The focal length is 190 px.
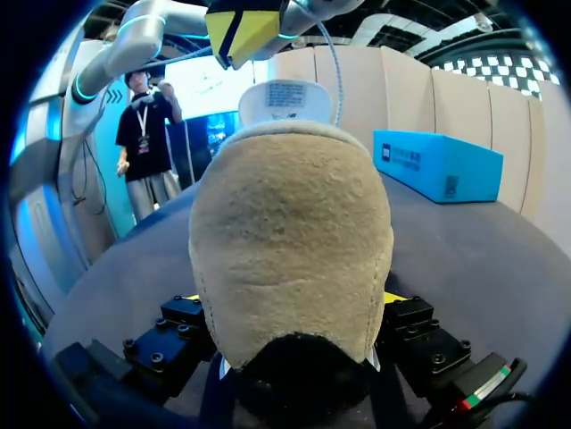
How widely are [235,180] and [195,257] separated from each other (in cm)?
3.3

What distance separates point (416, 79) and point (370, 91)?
25.29 inches

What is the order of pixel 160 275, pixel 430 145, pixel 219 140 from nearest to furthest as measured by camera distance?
pixel 160 275
pixel 430 145
pixel 219 140

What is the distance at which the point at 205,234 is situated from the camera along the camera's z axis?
0.059 meters

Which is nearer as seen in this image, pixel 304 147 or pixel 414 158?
pixel 304 147

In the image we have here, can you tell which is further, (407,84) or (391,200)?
(407,84)

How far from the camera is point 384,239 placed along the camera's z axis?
63mm

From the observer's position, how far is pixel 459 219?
24.3 centimetres

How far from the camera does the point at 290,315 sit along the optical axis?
0.169 feet

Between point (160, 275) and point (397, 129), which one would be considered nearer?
point (160, 275)

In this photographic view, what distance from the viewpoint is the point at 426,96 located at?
137.6 centimetres

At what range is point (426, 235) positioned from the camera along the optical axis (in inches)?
8.39

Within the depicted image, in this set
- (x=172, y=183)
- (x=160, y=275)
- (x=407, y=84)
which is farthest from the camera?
(x=407, y=84)

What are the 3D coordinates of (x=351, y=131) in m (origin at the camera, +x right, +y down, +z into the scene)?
(0.505, -0.842, 1.612)

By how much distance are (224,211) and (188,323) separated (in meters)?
0.055

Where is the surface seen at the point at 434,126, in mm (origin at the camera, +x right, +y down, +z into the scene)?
(1580, -1079, 1546)

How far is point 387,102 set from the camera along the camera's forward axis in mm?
1374

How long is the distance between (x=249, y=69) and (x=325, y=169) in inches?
76.64

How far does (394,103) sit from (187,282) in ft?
6.531

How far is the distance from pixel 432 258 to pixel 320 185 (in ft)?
0.633

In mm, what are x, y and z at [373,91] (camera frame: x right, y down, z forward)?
(707, -1207, 1367)

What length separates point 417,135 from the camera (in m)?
0.338

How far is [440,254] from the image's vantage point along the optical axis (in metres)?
0.173
